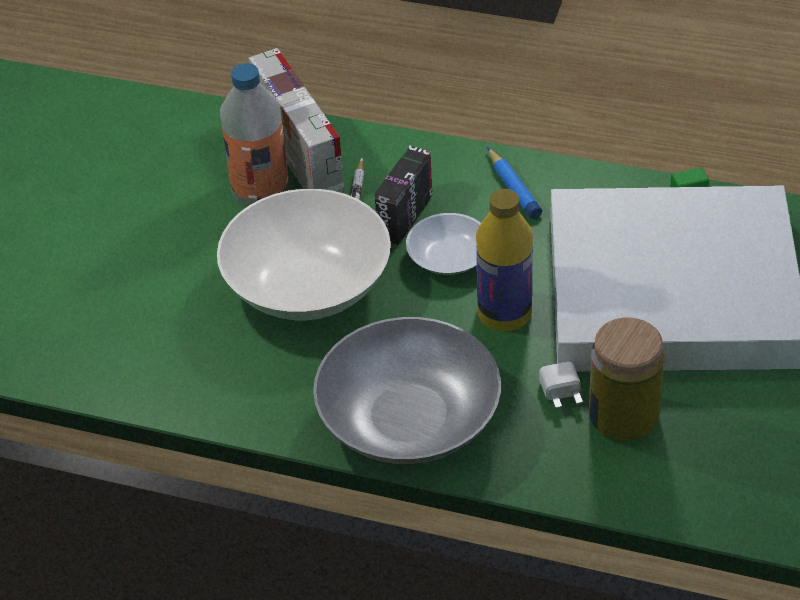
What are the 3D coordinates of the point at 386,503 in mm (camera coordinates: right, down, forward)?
(-20, 297, 2708)

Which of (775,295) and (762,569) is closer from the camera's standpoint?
(762,569)

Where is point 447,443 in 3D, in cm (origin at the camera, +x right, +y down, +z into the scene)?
(4.7, 14.4, 185.5)

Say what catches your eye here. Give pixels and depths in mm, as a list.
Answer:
- plug (560, 383): 1884 mm
- box (405, 192): 2034 mm

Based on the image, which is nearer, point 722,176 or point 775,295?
point 775,295

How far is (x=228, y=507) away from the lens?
1.593m

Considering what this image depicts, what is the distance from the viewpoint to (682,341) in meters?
1.888

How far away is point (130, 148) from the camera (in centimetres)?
219.7

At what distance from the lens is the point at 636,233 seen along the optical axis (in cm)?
199.7

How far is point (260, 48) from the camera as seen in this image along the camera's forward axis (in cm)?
344.8

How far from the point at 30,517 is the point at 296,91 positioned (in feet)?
2.096

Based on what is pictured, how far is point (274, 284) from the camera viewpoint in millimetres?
2026

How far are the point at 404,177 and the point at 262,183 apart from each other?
0.548ft

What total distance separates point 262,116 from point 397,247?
0.208 m

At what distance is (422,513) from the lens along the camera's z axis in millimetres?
2692

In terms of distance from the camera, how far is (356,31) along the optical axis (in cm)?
347.1

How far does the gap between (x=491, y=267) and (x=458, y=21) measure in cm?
164.8

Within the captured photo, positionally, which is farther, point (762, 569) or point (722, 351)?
point (722, 351)
